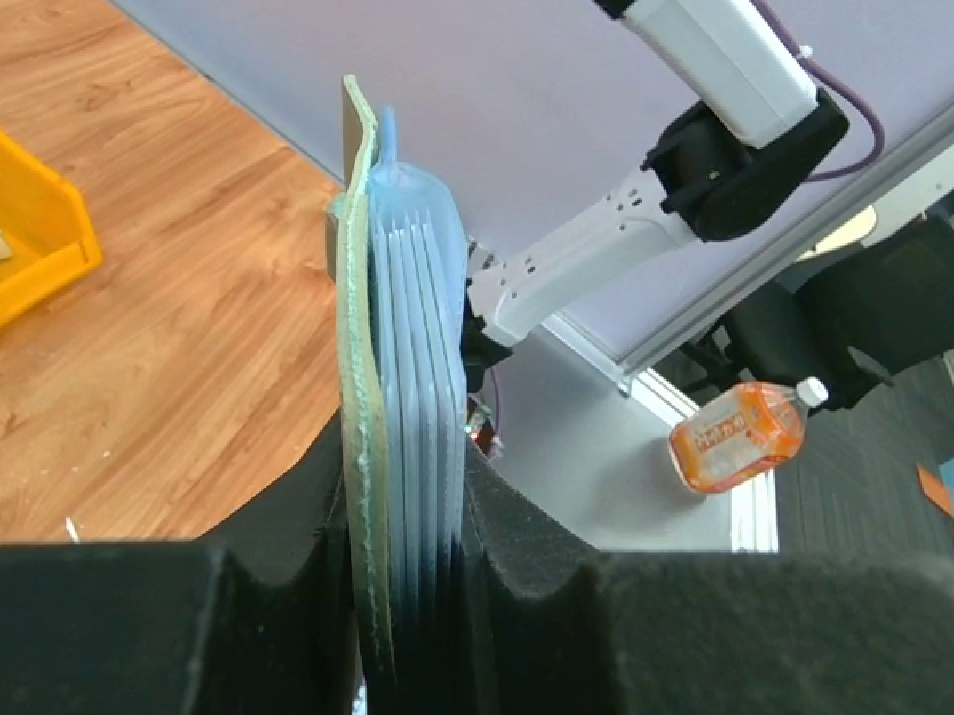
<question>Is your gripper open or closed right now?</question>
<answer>closed around an object</answer>
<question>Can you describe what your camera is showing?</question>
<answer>Dark gripper fingers hold a ribbed, pale-blue and green object in front of a wooden surface with a yellow bin on the left, while a white robot arm, an orange-labelled bottle and a black chair are on the right.</answer>
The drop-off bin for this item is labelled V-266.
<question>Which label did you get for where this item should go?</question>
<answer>V-266</answer>
<question>The orange bottle seen at [745, 432] — how wide is it in reality? (in centimeters) Round it. Reply in plain English.</question>
<answer>Looks like 11 centimetres.</answer>
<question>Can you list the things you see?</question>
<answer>ribbed blue and pale-green object, yellow bin, bottle, white robot arm, black chair, wooden surface</answer>
